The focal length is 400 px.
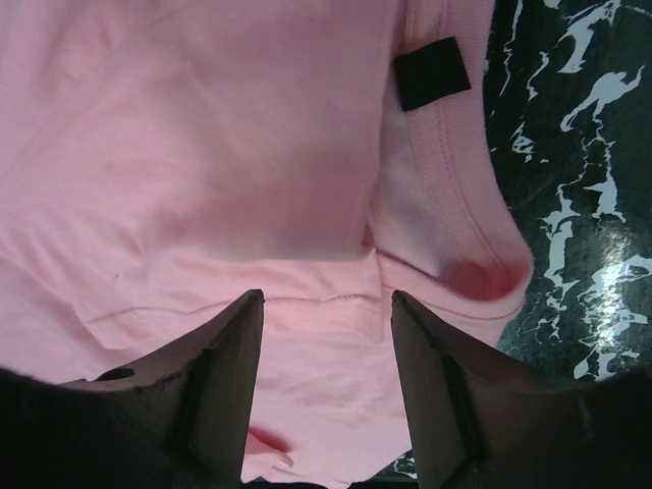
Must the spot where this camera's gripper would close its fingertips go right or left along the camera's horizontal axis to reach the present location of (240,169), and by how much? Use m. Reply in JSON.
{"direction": "left", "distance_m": 0.032}

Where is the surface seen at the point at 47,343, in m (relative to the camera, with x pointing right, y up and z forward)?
(-0.189, -0.064, 0.264)

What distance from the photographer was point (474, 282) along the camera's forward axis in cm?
16.7

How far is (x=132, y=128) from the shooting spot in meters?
0.149

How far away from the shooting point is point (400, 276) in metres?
0.170

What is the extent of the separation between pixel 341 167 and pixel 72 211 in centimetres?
12.6

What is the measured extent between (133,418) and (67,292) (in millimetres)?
202

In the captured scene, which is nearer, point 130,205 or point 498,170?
point 498,170

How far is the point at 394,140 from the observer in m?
0.135

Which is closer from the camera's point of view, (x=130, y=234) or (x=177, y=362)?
(x=177, y=362)

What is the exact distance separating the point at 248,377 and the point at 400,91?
0.333 feet

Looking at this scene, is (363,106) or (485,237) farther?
(485,237)

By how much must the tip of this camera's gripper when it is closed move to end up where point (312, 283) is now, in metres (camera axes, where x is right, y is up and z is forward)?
(-0.006, 0.004, 0.030)

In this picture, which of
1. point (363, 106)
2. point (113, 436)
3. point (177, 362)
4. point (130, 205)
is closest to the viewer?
point (113, 436)

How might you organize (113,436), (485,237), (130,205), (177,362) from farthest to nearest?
(130,205)
(485,237)
(177,362)
(113,436)

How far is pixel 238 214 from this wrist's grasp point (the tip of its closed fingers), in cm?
4.9

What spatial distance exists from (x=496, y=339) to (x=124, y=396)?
17.2 centimetres

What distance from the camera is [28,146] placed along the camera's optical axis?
0.160 m

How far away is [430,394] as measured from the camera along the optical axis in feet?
0.309

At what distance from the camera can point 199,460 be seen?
0.260 ft

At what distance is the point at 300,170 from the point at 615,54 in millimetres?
101

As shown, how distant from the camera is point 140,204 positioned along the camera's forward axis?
0.170 m

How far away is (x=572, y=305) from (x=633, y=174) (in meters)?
0.065

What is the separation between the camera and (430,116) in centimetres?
12.8

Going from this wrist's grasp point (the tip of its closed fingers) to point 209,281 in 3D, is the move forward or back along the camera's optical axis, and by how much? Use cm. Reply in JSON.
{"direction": "forward", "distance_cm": 3.7}

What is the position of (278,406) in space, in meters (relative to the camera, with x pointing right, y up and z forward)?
(-0.034, -0.106, 0.266)

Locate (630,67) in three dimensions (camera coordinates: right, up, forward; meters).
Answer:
(0.086, 0.052, 0.113)
